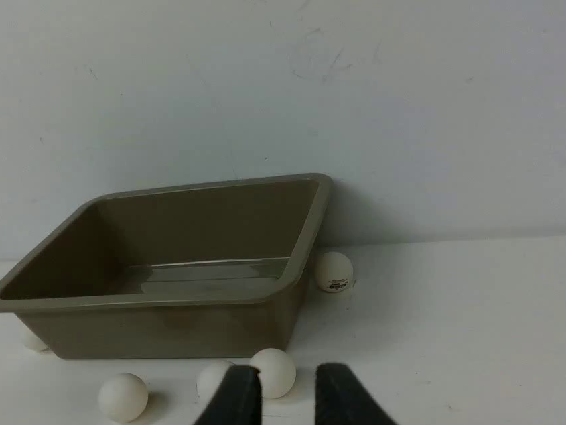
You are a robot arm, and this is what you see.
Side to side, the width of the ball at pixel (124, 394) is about 4 cm.
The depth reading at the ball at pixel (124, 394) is 46 cm.
